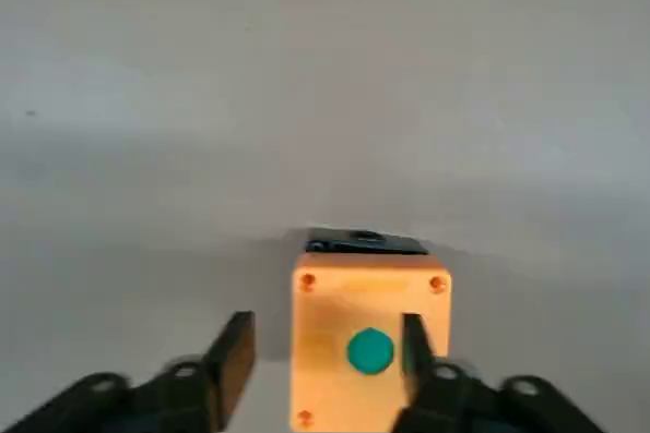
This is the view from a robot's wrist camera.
Per the wrist feed, pointing the jaws at the green button needs a move down.
For the fingertips to be even with the green button, the arm must advance 3 cm.
To reach the green button, the hand has to go right.
